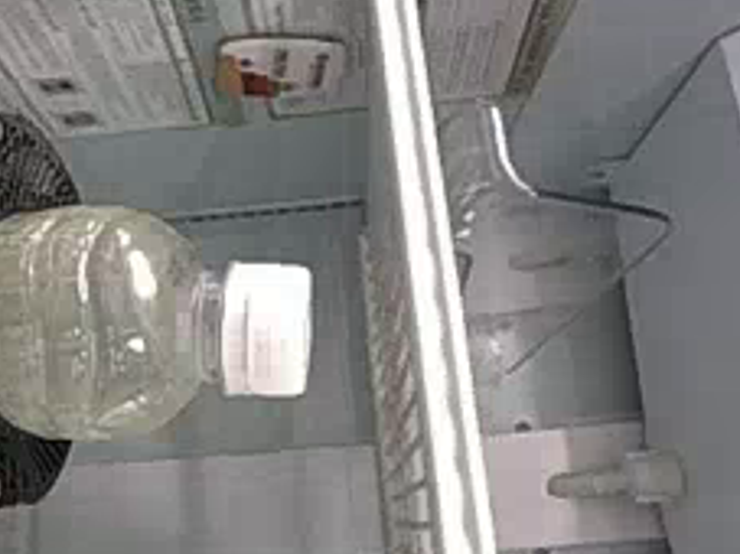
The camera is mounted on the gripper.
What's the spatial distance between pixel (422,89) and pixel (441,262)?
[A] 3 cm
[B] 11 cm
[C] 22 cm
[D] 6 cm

[D] 6 cm

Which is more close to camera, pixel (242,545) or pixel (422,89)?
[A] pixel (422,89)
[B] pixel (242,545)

[A] pixel (422,89)

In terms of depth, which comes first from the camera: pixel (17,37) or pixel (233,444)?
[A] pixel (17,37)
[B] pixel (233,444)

[A] pixel (17,37)

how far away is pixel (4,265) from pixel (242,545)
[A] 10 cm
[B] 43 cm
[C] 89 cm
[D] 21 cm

[B] 43 cm

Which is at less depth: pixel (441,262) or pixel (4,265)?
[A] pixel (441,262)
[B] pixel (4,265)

[B] pixel (4,265)

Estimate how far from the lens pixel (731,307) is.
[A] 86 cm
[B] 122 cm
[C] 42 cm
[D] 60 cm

[C] 42 cm

